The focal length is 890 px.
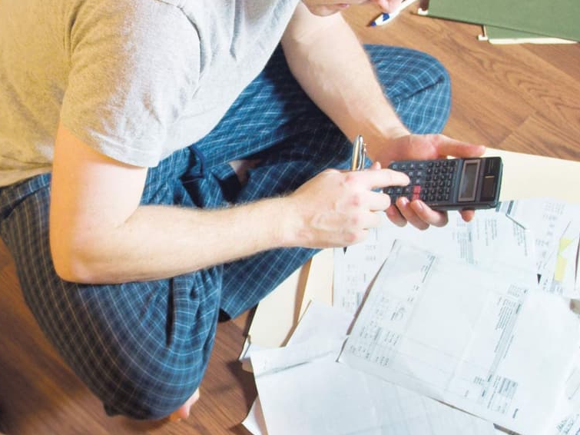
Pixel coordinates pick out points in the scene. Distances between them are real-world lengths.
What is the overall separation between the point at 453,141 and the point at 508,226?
31cm

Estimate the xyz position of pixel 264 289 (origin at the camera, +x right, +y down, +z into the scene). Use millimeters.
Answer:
(-40, 106, 1329)

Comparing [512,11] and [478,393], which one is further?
[512,11]

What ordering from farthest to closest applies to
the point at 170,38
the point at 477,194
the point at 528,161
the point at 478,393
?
the point at 528,161 → the point at 478,393 → the point at 477,194 → the point at 170,38

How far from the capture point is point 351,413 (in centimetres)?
132

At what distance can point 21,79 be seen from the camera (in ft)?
3.33

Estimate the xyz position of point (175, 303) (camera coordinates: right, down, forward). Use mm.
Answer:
(-152, 113, 1167)

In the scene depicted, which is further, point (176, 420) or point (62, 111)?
point (176, 420)

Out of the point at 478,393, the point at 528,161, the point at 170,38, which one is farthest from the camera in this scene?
the point at 528,161

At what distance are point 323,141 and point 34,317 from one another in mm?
520

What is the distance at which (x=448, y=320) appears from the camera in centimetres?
138

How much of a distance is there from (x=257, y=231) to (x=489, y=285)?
1.52ft

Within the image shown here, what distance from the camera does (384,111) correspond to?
4.16 feet

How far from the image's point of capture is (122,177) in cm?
93

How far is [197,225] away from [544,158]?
74 cm

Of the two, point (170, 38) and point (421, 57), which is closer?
point (170, 38)

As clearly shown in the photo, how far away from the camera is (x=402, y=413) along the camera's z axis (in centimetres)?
132

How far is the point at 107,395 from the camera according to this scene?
3.87 feet

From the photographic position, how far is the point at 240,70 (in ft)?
3.53

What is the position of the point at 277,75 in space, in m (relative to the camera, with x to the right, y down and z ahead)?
(-0.02, -0.21, 1.33)

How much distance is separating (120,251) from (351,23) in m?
0.85

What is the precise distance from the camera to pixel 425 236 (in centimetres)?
147

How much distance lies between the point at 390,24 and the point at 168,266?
2.73ft
